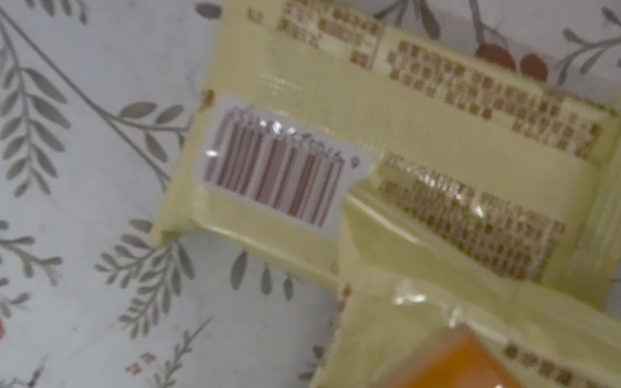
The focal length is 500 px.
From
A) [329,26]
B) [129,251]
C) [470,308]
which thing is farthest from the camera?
[129,251]

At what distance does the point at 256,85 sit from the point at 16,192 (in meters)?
0.06

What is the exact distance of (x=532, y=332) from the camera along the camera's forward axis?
0.186 ft

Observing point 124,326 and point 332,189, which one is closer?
point 332,189

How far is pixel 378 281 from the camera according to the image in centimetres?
6.4

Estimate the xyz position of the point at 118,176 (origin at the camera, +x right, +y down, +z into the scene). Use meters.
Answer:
(-0.035, -0.003, 0.110)

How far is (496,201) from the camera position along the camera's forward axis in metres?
0.07

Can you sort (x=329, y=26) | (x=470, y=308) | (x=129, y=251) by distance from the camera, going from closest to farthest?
(x=470, y=308) → (x=329, y=26) → (x=129, y=251)

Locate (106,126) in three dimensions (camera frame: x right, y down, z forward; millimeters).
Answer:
(-37, -12, 110)

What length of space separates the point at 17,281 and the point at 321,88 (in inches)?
3.00

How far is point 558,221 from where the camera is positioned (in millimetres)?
72

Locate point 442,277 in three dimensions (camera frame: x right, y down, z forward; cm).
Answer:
(1.7, 1.0, 6.3)

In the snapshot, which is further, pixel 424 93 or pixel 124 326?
pixel 124 326

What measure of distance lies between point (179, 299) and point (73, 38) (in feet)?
0.17

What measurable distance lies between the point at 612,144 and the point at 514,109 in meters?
0.02

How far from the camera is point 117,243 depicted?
0.11m

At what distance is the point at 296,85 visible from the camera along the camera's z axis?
82mm

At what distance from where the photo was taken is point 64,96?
0.11 m

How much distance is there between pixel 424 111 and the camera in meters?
0.08

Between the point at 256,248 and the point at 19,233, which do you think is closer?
the point at 256,248

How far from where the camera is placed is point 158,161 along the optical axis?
10.7 cm

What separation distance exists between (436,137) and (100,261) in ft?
0.24
